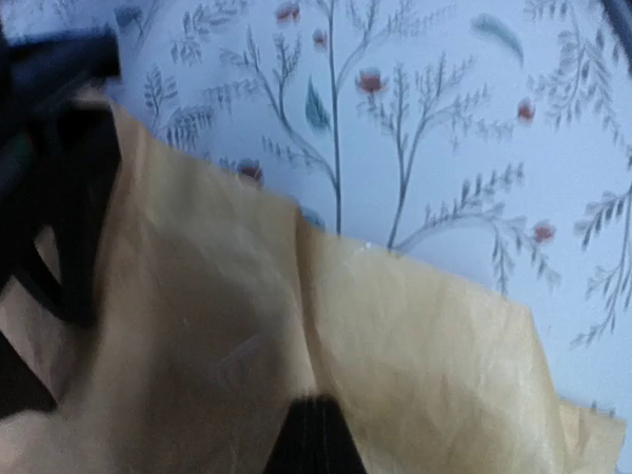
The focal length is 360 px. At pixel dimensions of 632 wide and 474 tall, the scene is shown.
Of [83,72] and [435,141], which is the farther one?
[435,141]

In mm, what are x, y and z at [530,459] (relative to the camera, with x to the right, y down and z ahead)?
(59, 62, 74)

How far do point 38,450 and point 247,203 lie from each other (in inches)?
4.91

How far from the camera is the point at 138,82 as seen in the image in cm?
14.6

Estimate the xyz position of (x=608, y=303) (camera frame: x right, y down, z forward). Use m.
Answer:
(0.092, 0.021, 0.086)

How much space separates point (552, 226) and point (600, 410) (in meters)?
0.062

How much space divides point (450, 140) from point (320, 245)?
55 millimetres

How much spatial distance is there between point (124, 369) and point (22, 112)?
0.284 feet

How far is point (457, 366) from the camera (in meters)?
0.088

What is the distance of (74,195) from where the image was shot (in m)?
0.072

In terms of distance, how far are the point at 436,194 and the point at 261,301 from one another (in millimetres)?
62

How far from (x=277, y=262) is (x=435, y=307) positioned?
47mm

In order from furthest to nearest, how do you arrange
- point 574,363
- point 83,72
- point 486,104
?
point 486,104 > point 574,363 > point 83,72

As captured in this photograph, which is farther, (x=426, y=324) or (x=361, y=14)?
(x=361, y=14)

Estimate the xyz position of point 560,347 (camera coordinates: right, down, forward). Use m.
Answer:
(0.073, 0.033, 0.087)

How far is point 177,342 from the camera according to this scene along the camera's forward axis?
10.2 cm

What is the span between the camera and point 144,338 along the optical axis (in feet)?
0.342

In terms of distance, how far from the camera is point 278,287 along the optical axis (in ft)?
0.336

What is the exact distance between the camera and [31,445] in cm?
9.1

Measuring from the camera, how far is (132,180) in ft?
0.386

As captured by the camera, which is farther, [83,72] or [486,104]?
[486,104]

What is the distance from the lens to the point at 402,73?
0.118m

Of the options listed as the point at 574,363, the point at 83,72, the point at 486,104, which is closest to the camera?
the point at 83,72
